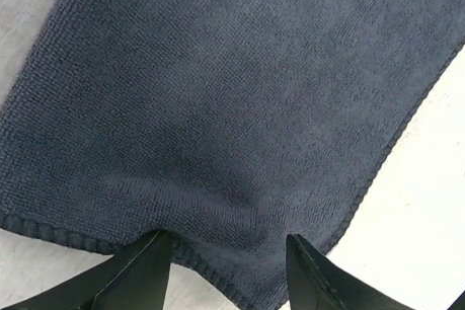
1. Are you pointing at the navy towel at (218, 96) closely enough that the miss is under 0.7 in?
No
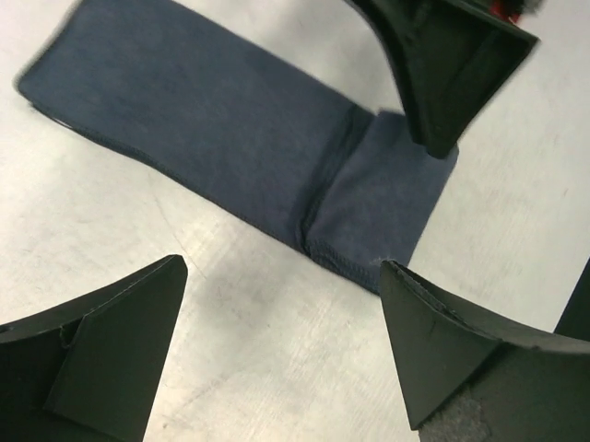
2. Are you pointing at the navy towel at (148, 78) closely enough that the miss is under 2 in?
No
